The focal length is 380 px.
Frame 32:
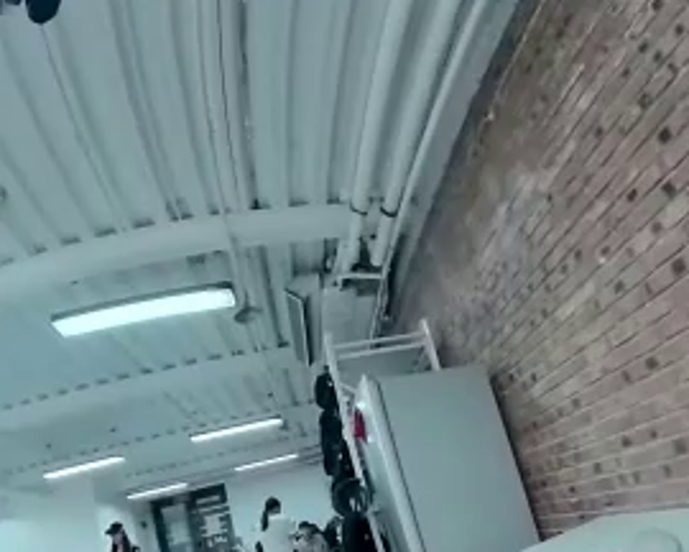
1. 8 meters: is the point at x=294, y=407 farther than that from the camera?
no
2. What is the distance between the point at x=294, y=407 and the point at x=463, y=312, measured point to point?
2.78 meters
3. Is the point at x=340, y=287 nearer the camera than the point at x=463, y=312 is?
no
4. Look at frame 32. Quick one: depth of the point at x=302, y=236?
2.56 meters
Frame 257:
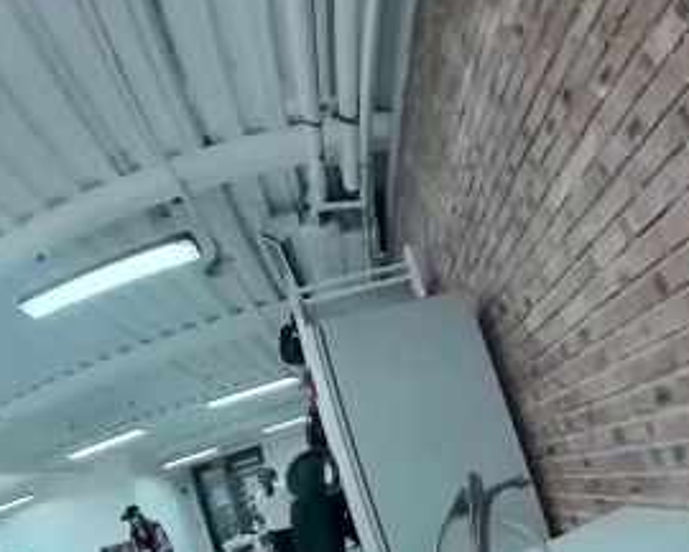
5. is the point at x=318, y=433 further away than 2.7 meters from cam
no
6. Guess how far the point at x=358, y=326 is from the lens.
1.19 meters
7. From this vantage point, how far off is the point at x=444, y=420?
1.03 meters
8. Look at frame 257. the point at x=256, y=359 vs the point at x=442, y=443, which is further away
the point at x=256, y=359
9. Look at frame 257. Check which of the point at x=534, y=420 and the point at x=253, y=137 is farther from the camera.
the point at x=253, y=137
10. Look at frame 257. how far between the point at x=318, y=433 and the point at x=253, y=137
1.58 meters
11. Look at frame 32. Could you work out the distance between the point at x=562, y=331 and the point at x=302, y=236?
1.76 meters
